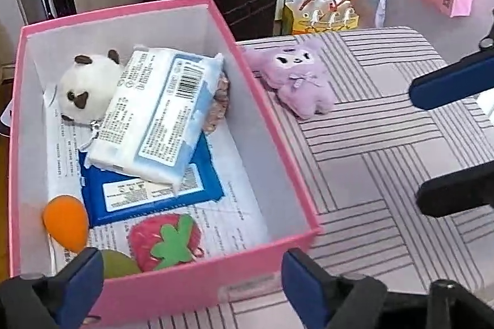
Held at the same distance in front of a wrist camera, which would block less of the view, the orange egg-shaped soft toy at <64, 215> or the purple plush toy at <294, 70>?
=> the orange egg-shaped soft toy
Swiping on a touchscreen showing this image from the white plush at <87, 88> straight over to the purple plush toy at <294, 70>, would the swipe go right or left?
=> right
If an object sitting exactly at the photo's centre swapped places with the white plush, which way would the white plush move, left or right?
=> right
Split the photo with one vertical cut so the orange egg-shaped soft toy at <64, 215> and the purple plush toy at <294, 70> land in different parts: is the orange egg-shaped soft toy at <64, 215> in the right or left part?
=> left
Which of the orange egg-shaped soft toy at <64, 215> or the white plush leaves more empty space between itself and the top of the image?
=> the orange egg-shaped soft toy
